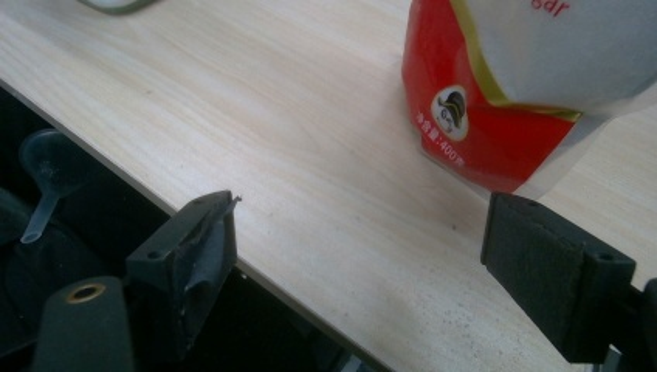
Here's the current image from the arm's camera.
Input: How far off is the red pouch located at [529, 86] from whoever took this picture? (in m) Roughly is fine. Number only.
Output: 0.10
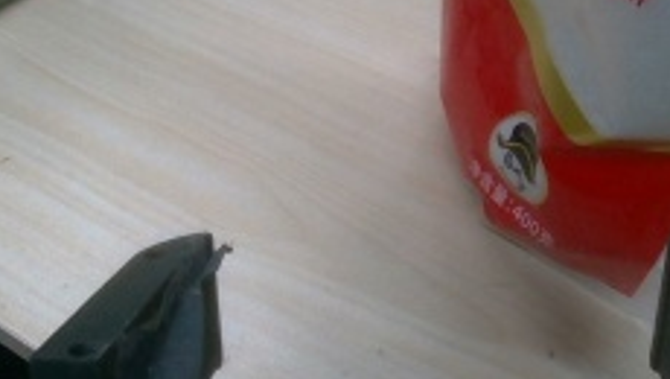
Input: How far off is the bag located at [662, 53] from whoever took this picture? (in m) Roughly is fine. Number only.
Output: 0.10
